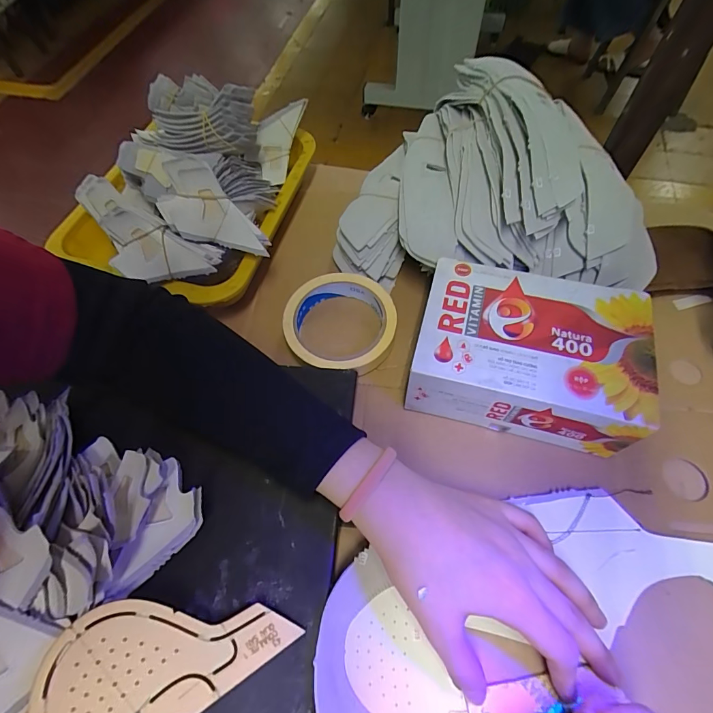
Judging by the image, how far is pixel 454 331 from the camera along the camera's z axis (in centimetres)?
27.8

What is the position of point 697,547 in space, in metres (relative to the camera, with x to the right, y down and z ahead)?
(0.230, 0.129, 0.262)

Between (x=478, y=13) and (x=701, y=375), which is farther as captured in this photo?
(x=478, y=13)

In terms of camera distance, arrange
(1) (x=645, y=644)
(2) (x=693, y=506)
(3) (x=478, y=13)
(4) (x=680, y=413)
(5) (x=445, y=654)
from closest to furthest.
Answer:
(5) (x=445, y=654)
(1) (x=645, y=644)
(2) (x=693, y=506)
(4) (x=680, y=413)
(3) (x=478, y=13)

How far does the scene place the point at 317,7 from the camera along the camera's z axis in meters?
1.365

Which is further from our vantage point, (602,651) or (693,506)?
(693,506)

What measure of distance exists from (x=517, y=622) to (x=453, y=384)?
0.455 feet

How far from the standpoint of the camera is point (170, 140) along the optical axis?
1.225ft

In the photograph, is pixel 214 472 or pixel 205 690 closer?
pixel 205 690

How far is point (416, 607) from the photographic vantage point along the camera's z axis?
21.4 cm

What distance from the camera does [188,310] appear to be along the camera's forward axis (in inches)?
11.47

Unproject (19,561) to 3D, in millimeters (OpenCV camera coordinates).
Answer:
(-196, 119, 226)

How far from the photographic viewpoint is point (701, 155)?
1.469 m

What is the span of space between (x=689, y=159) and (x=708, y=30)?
5.213 ft

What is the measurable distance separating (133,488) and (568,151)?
40.8 centimetres

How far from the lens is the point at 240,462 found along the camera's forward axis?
0.283 metres

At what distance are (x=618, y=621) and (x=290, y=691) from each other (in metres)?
0.206

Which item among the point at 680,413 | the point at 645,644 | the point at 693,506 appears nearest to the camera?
the point at 645,644

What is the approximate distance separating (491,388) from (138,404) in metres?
0.259

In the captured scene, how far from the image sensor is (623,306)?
0.918 feet

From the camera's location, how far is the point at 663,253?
0.357 m

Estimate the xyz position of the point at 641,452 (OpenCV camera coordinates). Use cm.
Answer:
(21.5, 7.2, 29.2)

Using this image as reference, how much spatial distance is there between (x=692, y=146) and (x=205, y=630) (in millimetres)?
2071
